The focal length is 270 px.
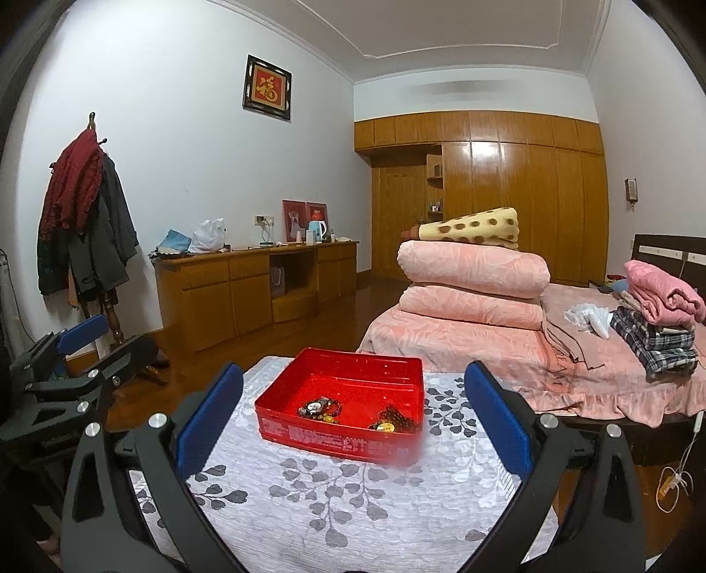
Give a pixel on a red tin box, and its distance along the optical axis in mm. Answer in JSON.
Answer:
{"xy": [336, 437], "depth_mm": 331}

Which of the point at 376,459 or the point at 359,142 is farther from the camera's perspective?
the point at 359,142

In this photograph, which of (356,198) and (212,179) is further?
(356,198)

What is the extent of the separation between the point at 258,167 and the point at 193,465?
2.687m

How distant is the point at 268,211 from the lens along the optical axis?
2.499m

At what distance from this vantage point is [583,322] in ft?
2.719

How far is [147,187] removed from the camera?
1.408 metres

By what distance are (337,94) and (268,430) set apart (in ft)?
13.307

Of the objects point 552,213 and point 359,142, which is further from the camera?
point 359,142

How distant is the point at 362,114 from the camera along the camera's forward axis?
3.508 m

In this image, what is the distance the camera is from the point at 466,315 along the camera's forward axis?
1019mm

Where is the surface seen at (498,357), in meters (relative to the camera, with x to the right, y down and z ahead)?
(0.476, 0.224, 0.787)

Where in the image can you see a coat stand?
[111, 316]

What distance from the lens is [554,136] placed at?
7.517 feet

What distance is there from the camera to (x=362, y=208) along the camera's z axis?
4.066 metres

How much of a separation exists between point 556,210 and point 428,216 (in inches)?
73.36

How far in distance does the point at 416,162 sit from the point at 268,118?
237.6 cm

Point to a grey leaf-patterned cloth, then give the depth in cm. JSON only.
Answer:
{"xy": [344, 498], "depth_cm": 26.5}

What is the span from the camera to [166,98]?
4.254 feet

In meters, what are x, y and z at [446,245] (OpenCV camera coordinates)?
(0.379, -0.181, 1.062)
